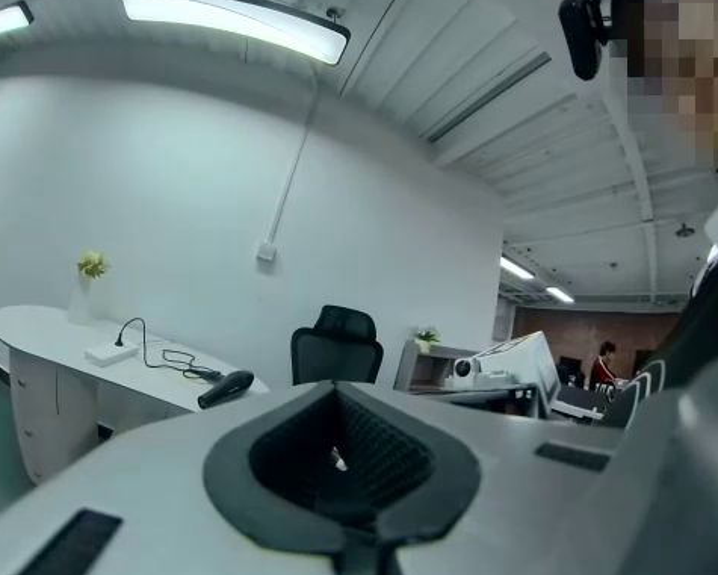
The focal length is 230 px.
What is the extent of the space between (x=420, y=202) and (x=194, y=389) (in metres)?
1.729

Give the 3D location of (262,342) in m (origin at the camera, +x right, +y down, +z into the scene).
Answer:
(-0.518, 0.307, 1.158)

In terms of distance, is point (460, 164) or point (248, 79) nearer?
point (248, 79)

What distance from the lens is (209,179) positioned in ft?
3.343

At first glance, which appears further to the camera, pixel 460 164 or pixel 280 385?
pixel 460 164

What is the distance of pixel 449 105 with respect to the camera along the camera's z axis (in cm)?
128.1

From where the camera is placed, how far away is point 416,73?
1091mm

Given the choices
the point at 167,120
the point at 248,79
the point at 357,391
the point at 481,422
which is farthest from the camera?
the point at 248,79

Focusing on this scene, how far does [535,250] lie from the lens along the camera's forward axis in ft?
10.129

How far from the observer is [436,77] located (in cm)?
109.5

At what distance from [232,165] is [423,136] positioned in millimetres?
1493

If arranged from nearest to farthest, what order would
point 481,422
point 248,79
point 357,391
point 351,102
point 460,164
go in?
point 481,422 → point 357,391 → point 248,79 → point 351,102 → point 460,164

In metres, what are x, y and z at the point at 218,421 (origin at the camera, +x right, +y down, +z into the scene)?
(-0.048, 0.049, 0.066)

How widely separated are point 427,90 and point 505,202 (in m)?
1.486

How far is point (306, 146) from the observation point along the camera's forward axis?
1.247m

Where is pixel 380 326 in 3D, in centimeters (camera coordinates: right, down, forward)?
(13.7, 24.8, 146.7)

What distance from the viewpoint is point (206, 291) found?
1033mm

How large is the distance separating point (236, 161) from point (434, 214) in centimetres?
142.2

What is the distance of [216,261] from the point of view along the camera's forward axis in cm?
105.5

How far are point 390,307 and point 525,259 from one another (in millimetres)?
3300

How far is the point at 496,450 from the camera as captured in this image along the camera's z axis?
0.054 metres

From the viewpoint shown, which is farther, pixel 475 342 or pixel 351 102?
pixel 475 342

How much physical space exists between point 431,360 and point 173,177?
6.618 feet
